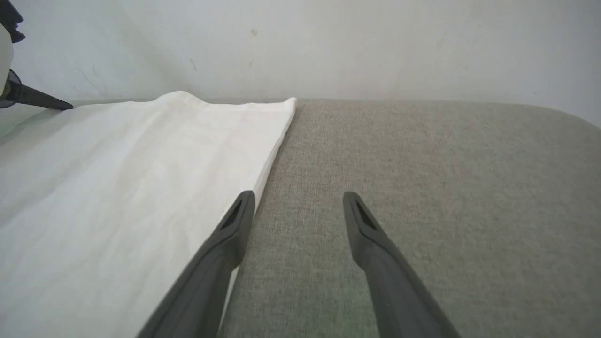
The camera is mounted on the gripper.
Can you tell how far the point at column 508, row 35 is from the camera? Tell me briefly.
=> 290 mm or so.
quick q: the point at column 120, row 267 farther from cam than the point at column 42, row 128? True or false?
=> False
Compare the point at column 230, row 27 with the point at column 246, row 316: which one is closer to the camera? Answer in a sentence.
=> The point at column 246, row 316 sits closer.
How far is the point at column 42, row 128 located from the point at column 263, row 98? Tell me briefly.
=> approx 310 mm
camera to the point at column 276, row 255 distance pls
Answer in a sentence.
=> It's about 140 mm away.
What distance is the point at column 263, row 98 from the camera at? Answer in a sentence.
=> That's 434 mm.
